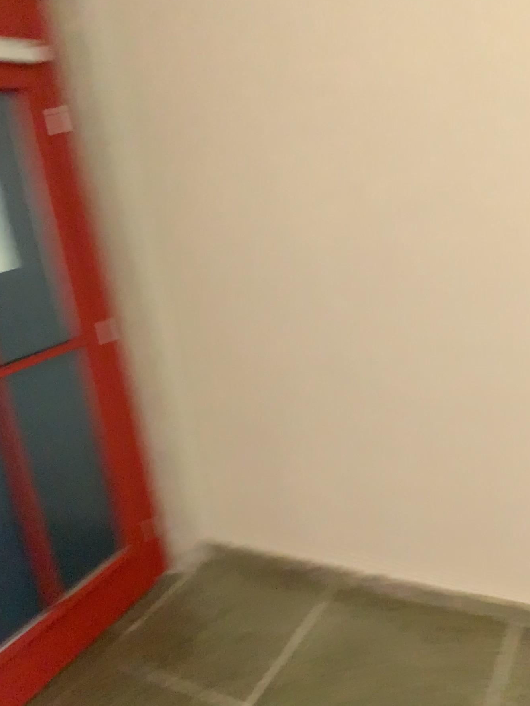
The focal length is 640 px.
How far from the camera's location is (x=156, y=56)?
2.25 meters

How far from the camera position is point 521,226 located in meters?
1.82

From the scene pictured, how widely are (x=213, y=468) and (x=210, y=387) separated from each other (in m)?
0.37

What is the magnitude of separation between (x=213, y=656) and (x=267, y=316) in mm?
1217

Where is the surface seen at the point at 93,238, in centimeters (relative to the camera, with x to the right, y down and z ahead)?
(-65, -44, 243)

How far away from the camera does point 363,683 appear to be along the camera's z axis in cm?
203

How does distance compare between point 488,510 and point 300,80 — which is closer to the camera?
point 300,80

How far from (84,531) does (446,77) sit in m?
2.01

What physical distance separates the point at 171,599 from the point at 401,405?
4.09 feet

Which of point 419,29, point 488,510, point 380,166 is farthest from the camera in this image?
point 488,510

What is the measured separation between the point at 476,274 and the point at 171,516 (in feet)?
5.51

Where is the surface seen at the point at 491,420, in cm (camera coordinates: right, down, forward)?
(72, 22, 204)

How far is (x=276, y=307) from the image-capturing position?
232 cm

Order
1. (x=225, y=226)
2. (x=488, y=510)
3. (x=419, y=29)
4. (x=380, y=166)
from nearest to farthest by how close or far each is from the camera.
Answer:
(x=419, y=29) < (x=380, y=166) < (x=488, y=510) < (x=225, y=226)

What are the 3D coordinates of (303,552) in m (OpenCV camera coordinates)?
(0.15, 0.81, 2.60)

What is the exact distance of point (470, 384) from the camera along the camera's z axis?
204 centimetres

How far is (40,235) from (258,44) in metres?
0.98

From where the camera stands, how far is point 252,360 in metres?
2.45

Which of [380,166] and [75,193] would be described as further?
[75,193]

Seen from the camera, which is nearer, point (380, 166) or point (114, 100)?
point (380, 166)

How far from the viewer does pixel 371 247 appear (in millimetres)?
2064

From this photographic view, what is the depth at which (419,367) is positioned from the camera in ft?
6.92

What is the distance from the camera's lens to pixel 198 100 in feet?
7.28
